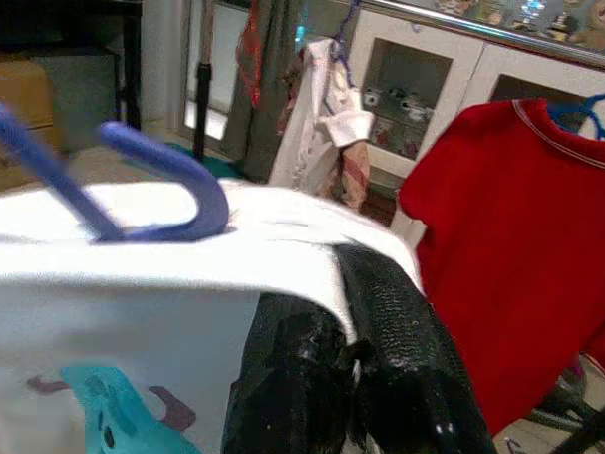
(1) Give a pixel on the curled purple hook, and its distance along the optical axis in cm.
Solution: (212, 202), 8 centimetres
